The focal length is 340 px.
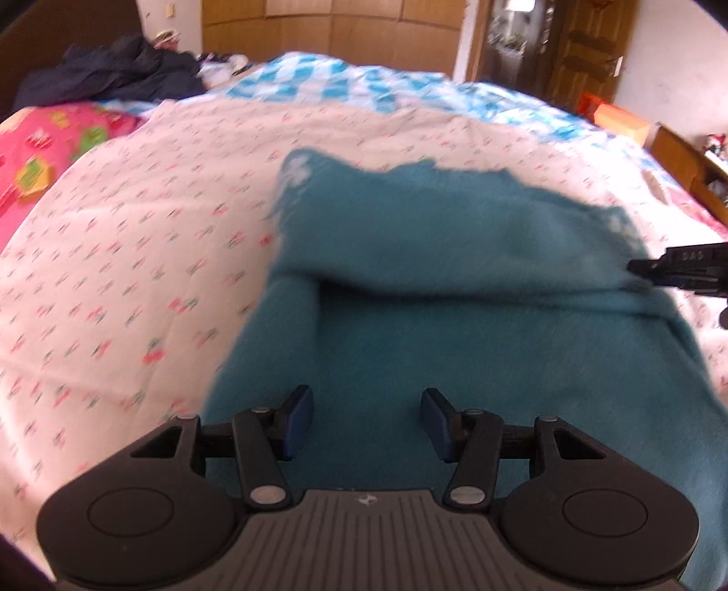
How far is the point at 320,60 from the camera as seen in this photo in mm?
838

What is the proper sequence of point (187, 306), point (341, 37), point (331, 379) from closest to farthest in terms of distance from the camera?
1. point (331, 379)
2. point (187, 306)
3. point (341, 37)

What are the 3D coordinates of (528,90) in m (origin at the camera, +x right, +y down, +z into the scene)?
(1.708, -2.401, 2.713)

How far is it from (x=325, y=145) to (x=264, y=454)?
38.8 cm

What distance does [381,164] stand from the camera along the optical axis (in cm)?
36.2

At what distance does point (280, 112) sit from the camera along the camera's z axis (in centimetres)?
47.0

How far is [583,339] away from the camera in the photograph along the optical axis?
0.699 feet

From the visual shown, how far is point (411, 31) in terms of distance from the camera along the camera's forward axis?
5.071 feet

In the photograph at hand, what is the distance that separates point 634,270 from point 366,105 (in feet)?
1.766

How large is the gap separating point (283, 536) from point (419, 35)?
2.382 meters

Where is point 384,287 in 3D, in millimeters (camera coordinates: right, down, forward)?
(10, -17, 200)

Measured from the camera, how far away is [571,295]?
230 mm

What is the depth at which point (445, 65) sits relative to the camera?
5.711ft

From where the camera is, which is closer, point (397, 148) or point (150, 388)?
point (150, 388)

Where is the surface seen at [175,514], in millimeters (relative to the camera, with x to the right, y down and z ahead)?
(-36, 37, 48)

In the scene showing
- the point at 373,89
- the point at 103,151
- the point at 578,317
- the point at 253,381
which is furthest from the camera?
the point at 373,89

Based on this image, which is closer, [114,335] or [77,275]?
[114,335]

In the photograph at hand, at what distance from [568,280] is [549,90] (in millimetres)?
3193

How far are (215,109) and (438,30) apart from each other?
1929 millimetres

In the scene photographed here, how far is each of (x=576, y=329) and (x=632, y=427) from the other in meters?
0.085

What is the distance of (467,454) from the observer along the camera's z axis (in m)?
0.076

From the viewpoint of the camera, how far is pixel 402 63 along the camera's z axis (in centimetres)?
172.0

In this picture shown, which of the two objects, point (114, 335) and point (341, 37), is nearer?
point (114, 335)
